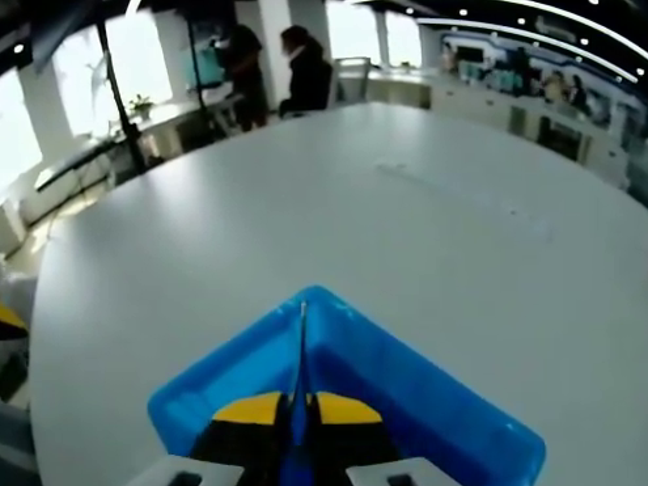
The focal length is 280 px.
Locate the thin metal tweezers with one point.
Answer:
(301, 338)

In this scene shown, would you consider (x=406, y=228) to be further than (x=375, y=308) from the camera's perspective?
Yes

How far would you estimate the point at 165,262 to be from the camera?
28.1cm

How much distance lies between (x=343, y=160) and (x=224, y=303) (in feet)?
1.137

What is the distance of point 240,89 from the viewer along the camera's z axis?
2019 millimetres

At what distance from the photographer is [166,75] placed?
116.75 inches

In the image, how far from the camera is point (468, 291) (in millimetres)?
224

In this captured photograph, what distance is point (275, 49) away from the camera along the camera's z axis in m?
3.062

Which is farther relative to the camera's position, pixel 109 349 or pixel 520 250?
pixel 520 250

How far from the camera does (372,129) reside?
660 millimetres

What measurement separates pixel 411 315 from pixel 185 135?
2816 mm

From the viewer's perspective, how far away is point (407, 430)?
0.435 feet

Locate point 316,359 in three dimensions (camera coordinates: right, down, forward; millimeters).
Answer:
(-4, 79, 178)

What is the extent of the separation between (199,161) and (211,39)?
4.873 ft

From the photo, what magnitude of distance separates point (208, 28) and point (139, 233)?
1664 mm

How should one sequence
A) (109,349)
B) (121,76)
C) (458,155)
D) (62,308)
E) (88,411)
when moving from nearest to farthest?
(88,411) → (109,349) → (62,308) → (458,155) → (121,76)

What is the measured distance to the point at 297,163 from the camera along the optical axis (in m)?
0.489

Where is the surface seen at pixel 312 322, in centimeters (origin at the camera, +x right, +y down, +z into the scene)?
(-0.7, 5.0, 17.0)
